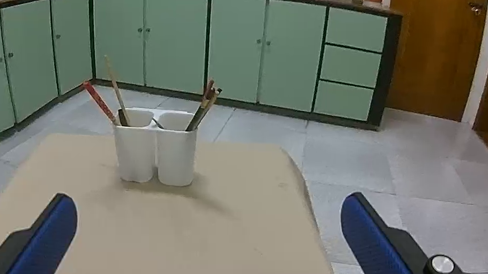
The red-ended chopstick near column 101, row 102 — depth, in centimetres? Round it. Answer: Close to 51cm.
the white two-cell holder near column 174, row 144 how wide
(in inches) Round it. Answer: Around 3in, I'd say.
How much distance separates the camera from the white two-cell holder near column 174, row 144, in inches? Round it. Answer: The white two-cell holder near column 174, row 144 sits about 22in away.
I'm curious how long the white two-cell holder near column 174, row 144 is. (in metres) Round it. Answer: It comes to about 0.14m.
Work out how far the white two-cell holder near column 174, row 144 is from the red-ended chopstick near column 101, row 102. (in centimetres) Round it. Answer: I get 14cm.
